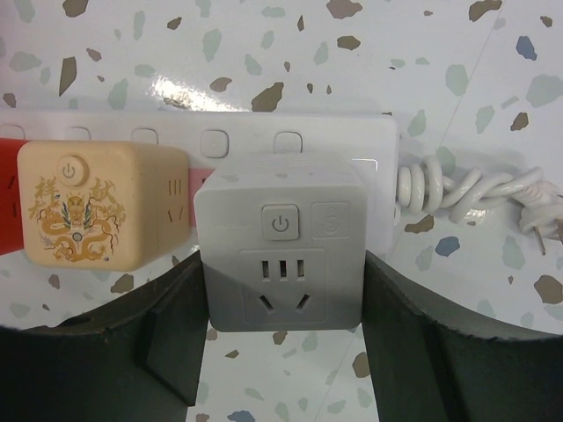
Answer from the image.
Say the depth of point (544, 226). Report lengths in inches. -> About 7.7 inches
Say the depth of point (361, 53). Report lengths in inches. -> About 8.3 inches
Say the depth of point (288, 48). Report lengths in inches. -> About 8.5 inches
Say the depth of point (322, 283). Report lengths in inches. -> About 4.9 inches
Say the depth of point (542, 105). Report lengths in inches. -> About 8.2 inches
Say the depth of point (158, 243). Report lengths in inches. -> About 6.4 inches
